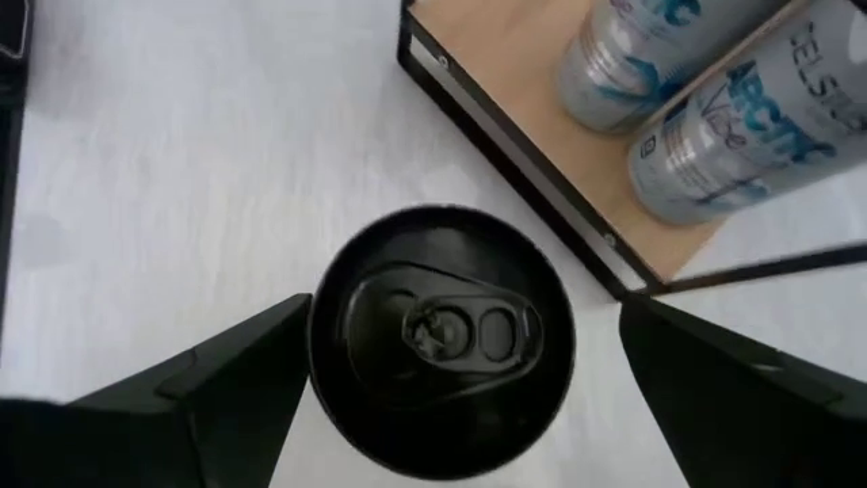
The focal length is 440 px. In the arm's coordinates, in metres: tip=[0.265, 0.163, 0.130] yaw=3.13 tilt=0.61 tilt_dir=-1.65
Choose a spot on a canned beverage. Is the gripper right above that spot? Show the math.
Canned beverage: at (440, 338)
Going straight down, the gripper lands at: (475, 320)
Gap right in the image ≈ -0.011 m
Gap up in the image ≈ -0.005 m
Image right, in the arm's axes = (cos(yaw), sin(yaw)) = (cos(3.13), sin(3.13)) = (-1.000, 0.012)
Image up, in the arm's axes = (-sin(yaw), cos(yaw)) = (-0.012, -1.000)
Move = gap right * image right + gap up * image up = -0.011 * (-1.000, 0.012) + (-0.005) * (-0.012, -1.000) = (0.011, 0.005) m
Goal = tip + move = (0.265, 0.163) + (0.011, 0.005) = (0.276, 0.168) m
Length of the move = sqrt(0.011^2 + 0.005^2) = 0.012 m
Lined up (within 0.02 m)? 0.012 < 0.02, so yes
